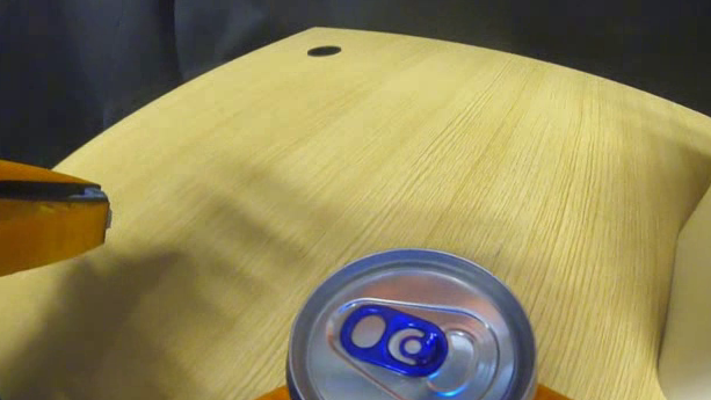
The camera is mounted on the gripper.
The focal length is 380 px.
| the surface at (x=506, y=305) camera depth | 9.6 cm |
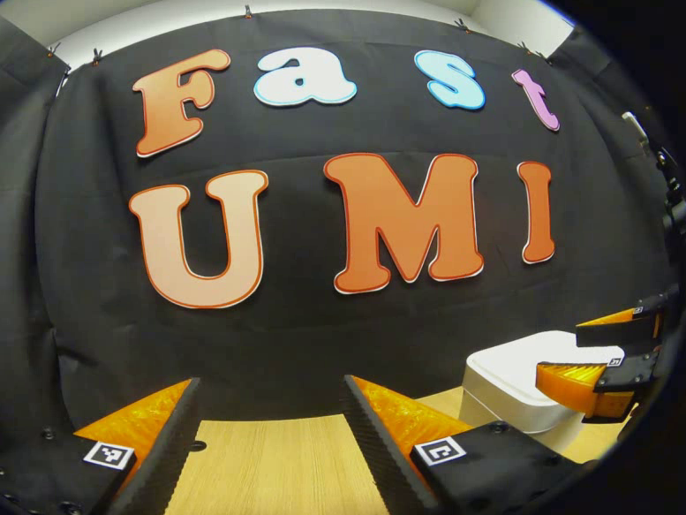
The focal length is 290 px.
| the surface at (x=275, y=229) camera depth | 52.3 cm |
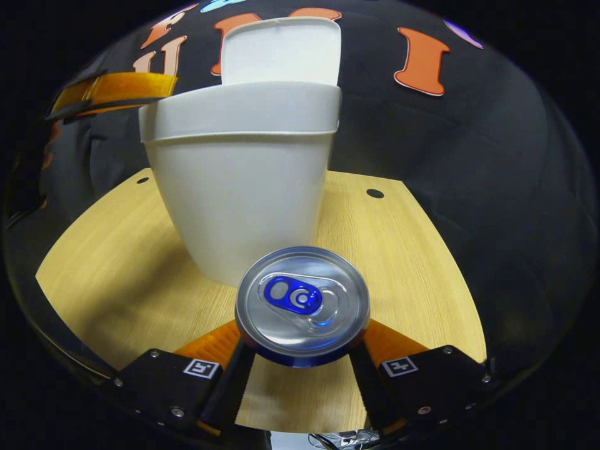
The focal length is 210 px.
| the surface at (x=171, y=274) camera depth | 25.1 cm |
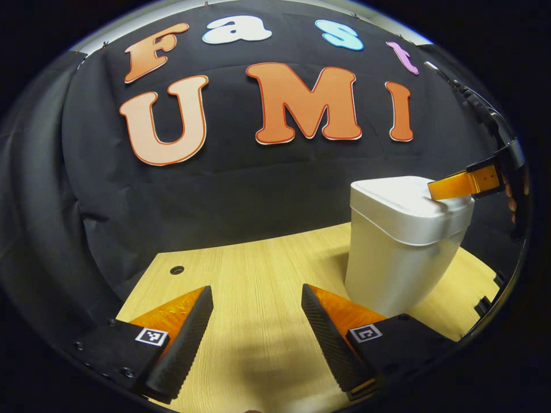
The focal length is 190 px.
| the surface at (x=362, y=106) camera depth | 50.1 cm |
